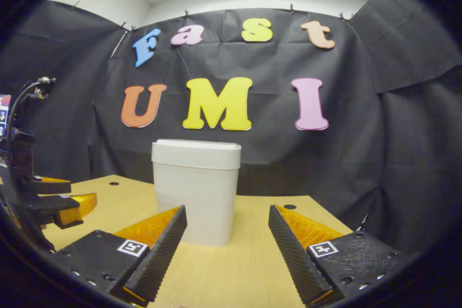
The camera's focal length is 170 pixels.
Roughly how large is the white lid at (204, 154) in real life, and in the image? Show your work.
Physical span ≈ 17.8 cm
Edges: (151, 151), (240, 156)
Apparent span = √((240 - 151)² + (156 - 151)²) = 89 px
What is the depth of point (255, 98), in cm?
77.8
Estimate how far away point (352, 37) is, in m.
0.64
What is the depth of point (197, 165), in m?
0.31
